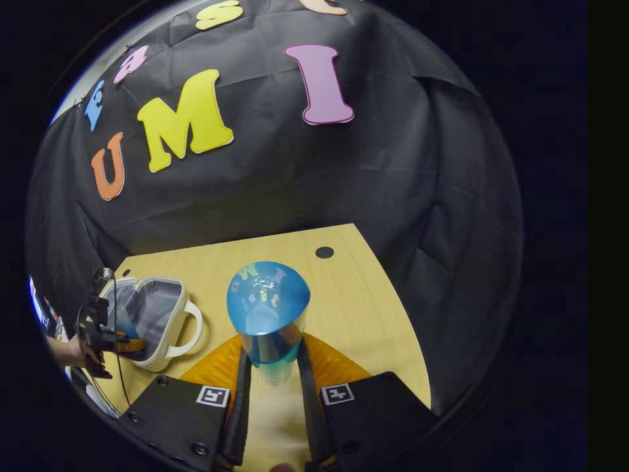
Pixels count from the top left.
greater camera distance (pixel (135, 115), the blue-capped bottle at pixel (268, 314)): Pixel (135, 115).
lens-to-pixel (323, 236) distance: 71 centimetres.
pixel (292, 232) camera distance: 75 centimetres.
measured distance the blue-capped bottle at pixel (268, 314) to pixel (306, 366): 5 centimetres.
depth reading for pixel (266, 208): 69 centimetres.
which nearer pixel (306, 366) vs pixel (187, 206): Pixel (306, 366).
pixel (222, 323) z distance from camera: 41 centimetres.
